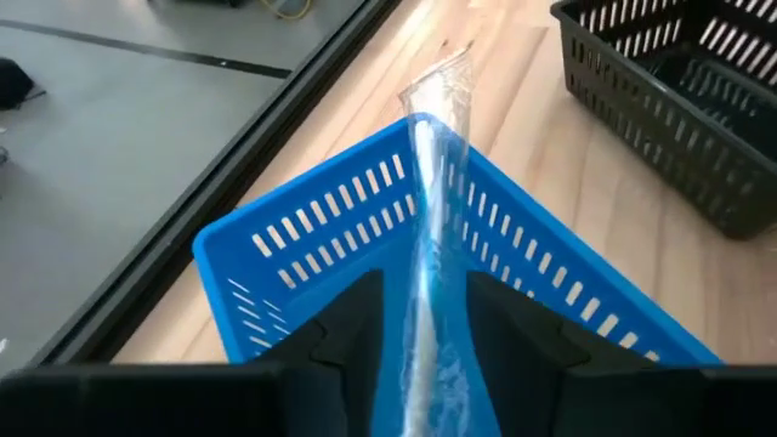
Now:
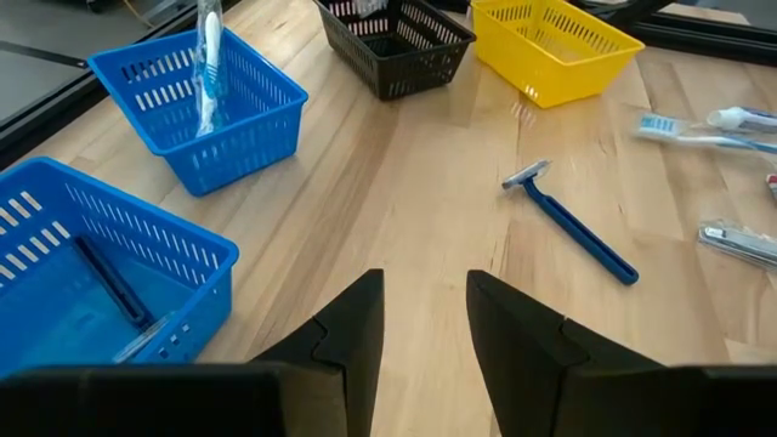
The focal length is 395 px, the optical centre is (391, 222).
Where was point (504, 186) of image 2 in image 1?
out of view
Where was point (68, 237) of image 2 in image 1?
out of view
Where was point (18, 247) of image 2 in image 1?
out of view
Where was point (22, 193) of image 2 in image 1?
out of view
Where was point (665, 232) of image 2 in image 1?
out of view
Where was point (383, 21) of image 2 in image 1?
[669, 23]
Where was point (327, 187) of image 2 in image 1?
out of view
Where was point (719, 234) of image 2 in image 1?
out of view
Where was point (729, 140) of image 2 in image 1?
out of view
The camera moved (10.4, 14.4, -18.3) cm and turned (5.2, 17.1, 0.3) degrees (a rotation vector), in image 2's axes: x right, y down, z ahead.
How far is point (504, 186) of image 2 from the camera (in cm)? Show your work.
In image 1: out of view, so can't triangulate
Depth by eye ~ 31.8 cm
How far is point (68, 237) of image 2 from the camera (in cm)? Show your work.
In image 1: out of view, so can't triangulate
Depth by eye ~ 25.5 cm
